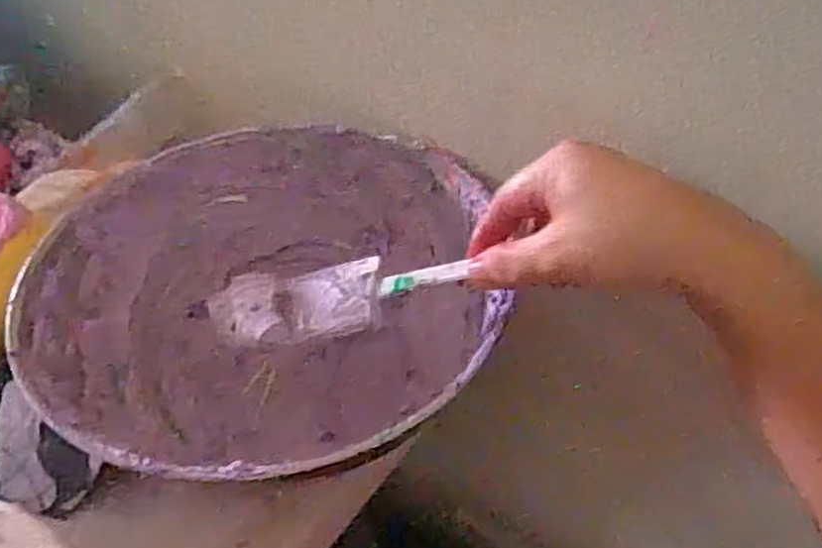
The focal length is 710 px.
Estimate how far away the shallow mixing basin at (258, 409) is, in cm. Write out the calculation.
Opposite edges: (6, 307), (514, 307)
Actual span ≈ 29.0 cm
Span in the image = 514 - 6 = 508 px
Depth = focal length × actual span / span in the image = 710 × 29.0 / 508 = 40.5 cm
